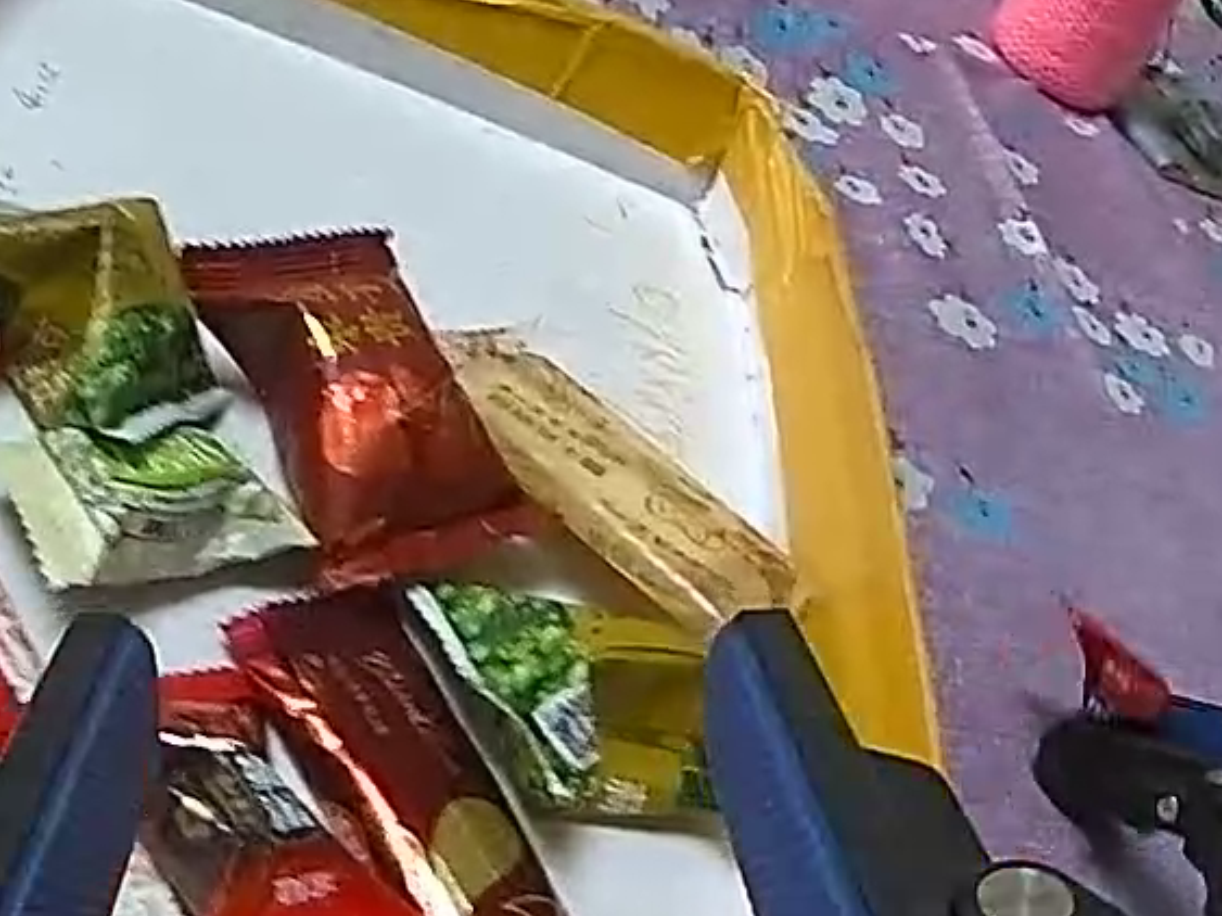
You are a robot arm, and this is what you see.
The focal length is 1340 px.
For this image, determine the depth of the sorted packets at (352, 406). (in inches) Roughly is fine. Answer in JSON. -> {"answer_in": 9}
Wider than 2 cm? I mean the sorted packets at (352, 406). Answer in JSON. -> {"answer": true}
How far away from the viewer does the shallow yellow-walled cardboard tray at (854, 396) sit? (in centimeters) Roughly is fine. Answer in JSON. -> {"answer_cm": 27}
